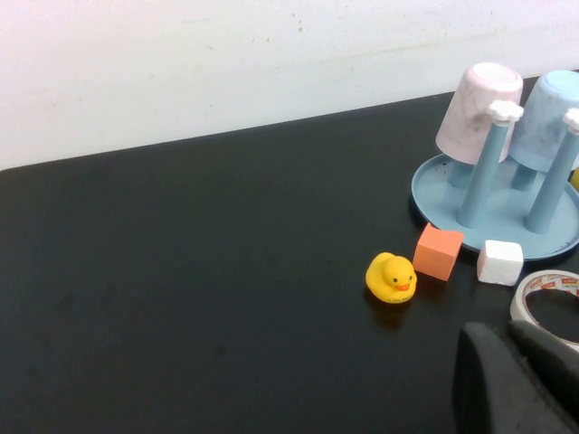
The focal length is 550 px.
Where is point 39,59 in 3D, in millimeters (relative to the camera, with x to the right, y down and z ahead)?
(-275, -179, 606)

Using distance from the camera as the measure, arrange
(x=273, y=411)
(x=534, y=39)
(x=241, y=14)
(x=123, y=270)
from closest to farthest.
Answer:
(x=273, y=411), (x=123, y=270), (x=241, y=14), (x=534, y=39)

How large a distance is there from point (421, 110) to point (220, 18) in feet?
1.10

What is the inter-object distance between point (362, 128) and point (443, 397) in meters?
0.43

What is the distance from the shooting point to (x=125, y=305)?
50.3cm

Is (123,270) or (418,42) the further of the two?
(418,42)

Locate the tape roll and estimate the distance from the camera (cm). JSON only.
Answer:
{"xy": [546, 303], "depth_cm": 53.8}

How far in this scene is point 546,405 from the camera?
0.08m

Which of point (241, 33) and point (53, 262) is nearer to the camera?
point (53, 262)

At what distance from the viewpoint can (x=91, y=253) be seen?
1.812ft

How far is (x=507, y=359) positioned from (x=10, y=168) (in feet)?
2.26

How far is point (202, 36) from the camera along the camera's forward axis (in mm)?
666

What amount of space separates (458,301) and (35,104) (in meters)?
0.51

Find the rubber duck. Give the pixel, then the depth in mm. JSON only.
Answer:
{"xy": [392, 278], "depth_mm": 508}

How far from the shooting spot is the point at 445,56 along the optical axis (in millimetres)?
843

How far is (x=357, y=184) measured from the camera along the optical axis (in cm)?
67.2

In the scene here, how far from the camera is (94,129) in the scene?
2.239 ft

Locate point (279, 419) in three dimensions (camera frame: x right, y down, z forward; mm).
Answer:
(-10, 151, 424)

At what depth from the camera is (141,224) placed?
0.59m
